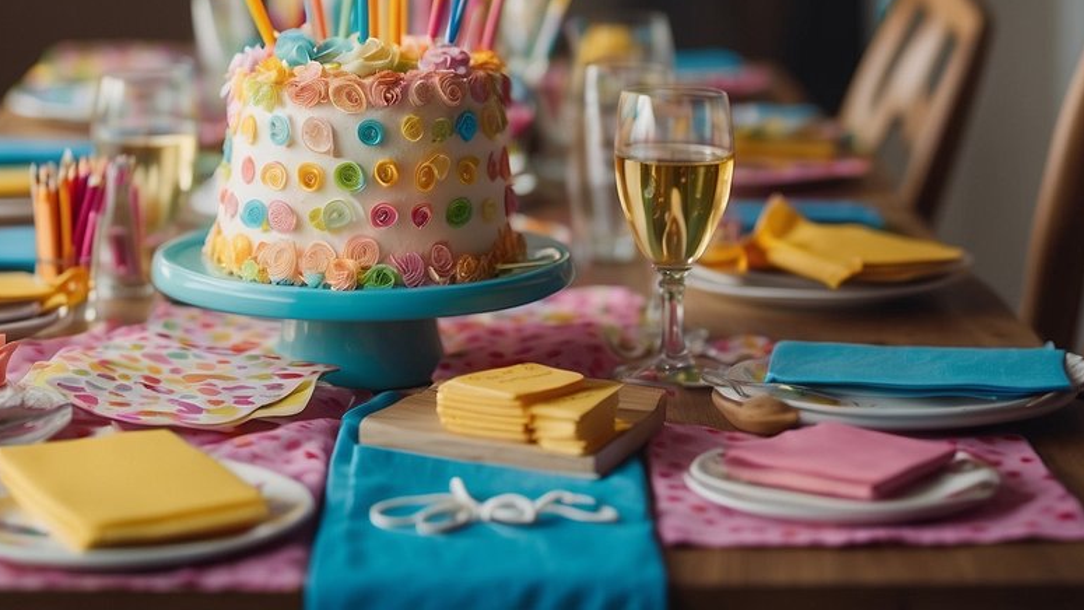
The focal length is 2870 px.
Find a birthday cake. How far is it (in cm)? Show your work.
Pixel: (365, 164)
Edge pixels: (220, 171), (508, 164)
Size in pixels = sqrt((508 - 220)^2 + (171 - 164)^2) = 288 px
Physical size ≈ 17.3 cm
Distance = focal length * physical size / size in pixels = 2870 * 17.3 / 288 = 172.4 cm
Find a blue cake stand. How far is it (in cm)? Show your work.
Pixel: (358, 315)
Edge pixels: (158, 288), (568, 284)
Size in pixels = sqrt((568 - 158)^2 + (288 - 284)^2) = 410 px
Physical size ≈ 25.0 cm
Distance = focal length * physical size / size in pixels = 2870 * 25.0 / 410 = 175.0 cm
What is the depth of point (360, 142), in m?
1.71
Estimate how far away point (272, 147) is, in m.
1.73
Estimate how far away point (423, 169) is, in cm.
171.7
